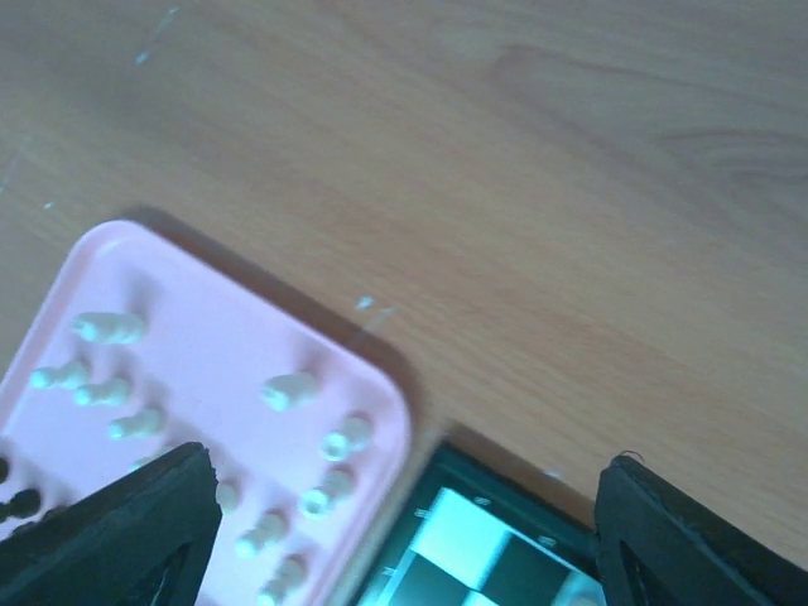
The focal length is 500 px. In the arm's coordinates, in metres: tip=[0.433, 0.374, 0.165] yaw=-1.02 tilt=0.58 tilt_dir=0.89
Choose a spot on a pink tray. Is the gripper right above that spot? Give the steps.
Pink tray: pixel (217, 340)
Going straight down, the gripper lands at: (477, 401)
Offset right in the image ≈ -0.139 m
Offset up in the image ≈ 0.028 m
Image right, in the arm's axes = (cos(yaw), sin(yaw)) = (cos(-1.02), sin(-1.02)) = (0.523, -0.852)
Image up, in the arm's axes = (-sin(yaw), cos(yaw)) = (0.852, 0.523)
Move = offset right × image right + offset up × image up = -0.139 × (0.523, -0.852) + 0.028 × (0.852, 0.523) = (-0.049, 0.133) m
New position = tip + move = (0.433, 0.374) + (-0.049, 0.133) = (0.384, 0.507) m
Length of the move = √((-0.049)² + 0.133²) = 0.142 m
Lined up (within 0.02 m)? 0.142 ≥ 0.02, so no
